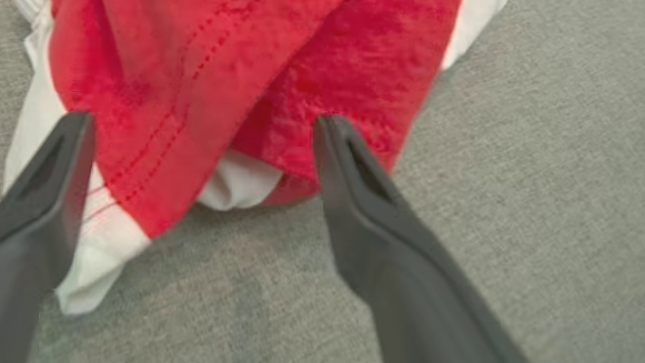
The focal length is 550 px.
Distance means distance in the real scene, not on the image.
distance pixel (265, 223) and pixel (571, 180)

124 mm.

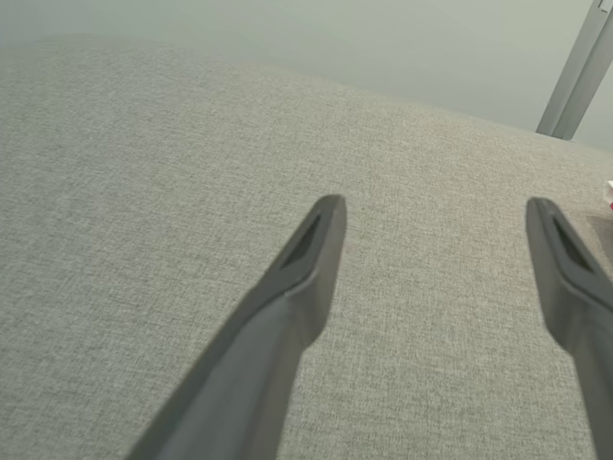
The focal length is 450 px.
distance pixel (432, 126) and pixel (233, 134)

176 mm.

